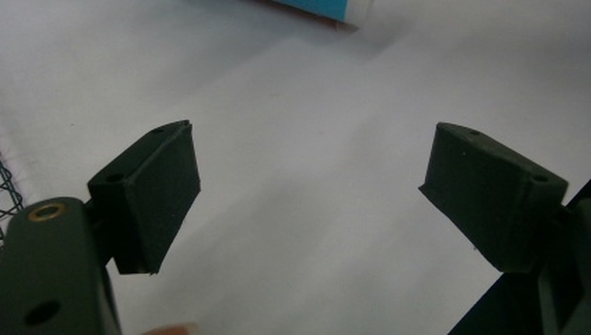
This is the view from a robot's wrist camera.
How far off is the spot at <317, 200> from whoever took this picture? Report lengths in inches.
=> 5.3 inches
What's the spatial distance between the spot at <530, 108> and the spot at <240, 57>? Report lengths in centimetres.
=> 16.2 centimetres
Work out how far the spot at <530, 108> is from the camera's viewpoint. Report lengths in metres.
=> 0.166 metres
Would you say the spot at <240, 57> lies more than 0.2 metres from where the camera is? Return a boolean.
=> false
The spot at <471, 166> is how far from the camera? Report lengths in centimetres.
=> 8.3 centimetres
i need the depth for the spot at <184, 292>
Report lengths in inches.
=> 4.6 inches
